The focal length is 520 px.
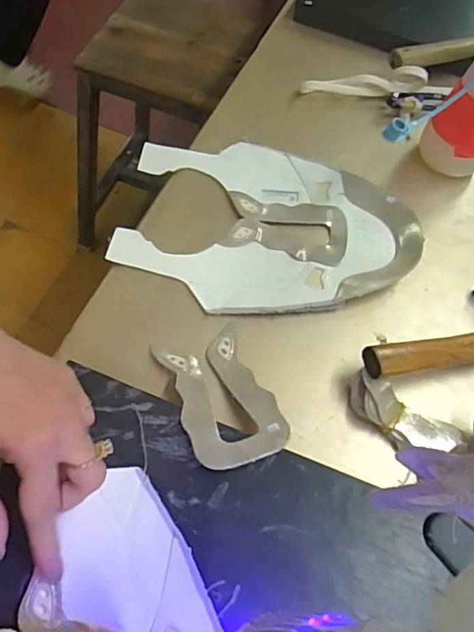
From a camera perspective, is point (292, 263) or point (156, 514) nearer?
point (156, 514)

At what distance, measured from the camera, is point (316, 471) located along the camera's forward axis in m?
0.342

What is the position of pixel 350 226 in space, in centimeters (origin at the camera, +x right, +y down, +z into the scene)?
(10.2, -8.2, 46.1)

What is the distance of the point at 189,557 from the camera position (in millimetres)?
302

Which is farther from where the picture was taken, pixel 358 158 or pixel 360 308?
pixel 358 158

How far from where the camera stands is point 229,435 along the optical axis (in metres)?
0.346

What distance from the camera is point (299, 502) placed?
0.333 metres

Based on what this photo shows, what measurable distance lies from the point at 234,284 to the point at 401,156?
0.782 feet

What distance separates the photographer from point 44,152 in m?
1.338

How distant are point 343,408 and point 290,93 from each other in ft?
1.093

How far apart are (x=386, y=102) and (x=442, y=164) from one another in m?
0.097

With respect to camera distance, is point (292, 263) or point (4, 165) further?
point (4, 165)

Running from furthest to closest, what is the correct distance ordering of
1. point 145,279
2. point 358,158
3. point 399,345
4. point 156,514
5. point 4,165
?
point 4,165 → point 358,158 → point 145,279 → point 399,345 → point 156,514

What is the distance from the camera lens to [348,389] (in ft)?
1.287

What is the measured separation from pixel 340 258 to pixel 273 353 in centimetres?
10.7

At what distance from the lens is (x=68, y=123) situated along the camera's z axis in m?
1.347

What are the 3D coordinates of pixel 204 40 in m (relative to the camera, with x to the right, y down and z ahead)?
(-0.057, -0.487, 0.871)

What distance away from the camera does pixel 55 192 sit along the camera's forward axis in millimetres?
1327

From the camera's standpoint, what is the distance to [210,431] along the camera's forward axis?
343 millimetres

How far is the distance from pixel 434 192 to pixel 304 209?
0.450 ft

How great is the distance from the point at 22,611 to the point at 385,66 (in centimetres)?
56.7

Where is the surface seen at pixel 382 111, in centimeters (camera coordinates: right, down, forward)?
(15.3, -21.6, 52.8)

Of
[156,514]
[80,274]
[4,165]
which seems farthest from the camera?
[4,165]
